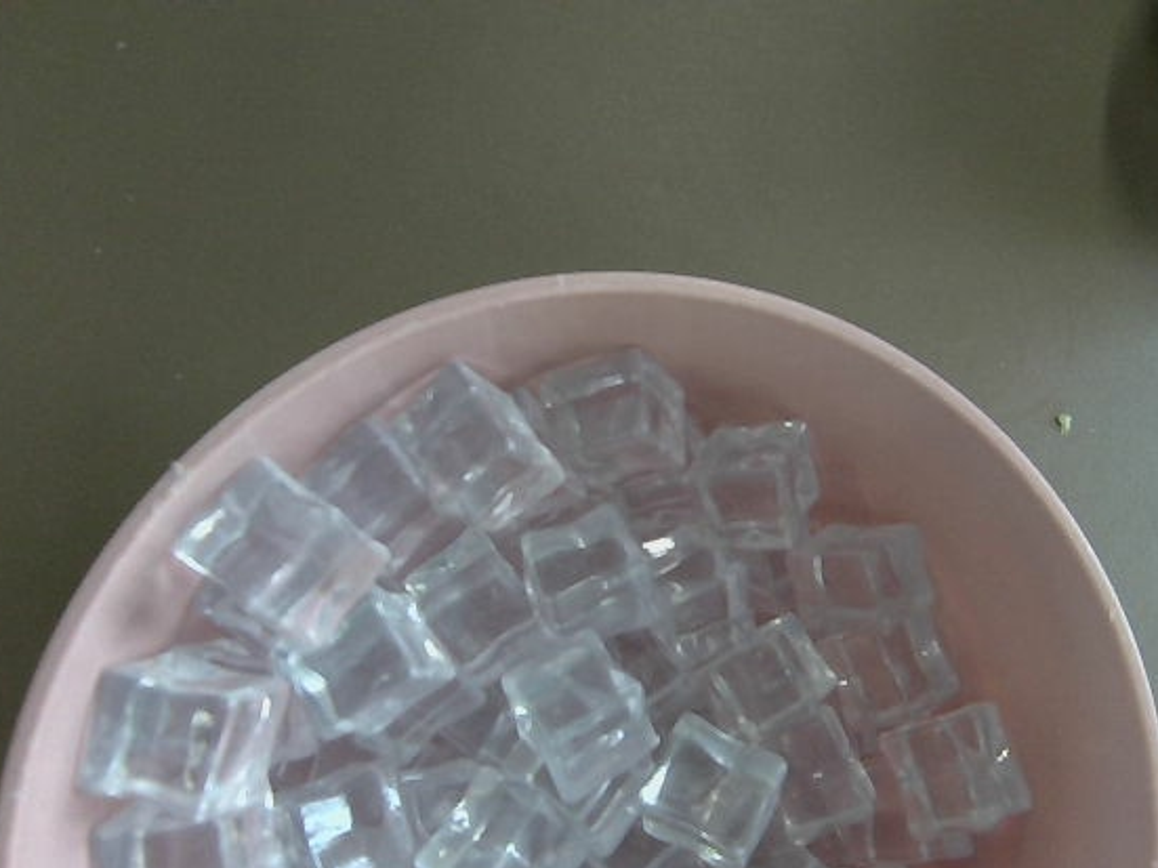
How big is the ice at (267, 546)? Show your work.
Physical size ≈ 2.8 cm
Edges: (214, 505), (348, 609)
Size in the image = √((348 − 214)² + (609 − 505)²) = 170 px
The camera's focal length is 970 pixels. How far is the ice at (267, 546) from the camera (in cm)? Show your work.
Distance from the camera = focal length × physical size ÷ size in the image = 970 × 2.8 ÷ 170 = 16.0 cm
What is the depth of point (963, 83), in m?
0.30
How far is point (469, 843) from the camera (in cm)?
19.2
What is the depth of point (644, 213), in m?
0.27
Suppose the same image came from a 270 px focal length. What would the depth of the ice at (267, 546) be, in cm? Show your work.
Distance from the camera = focal length × physical size ÷ size in the image = 270 × 2.8 ÷ 170 = 4.4 cm
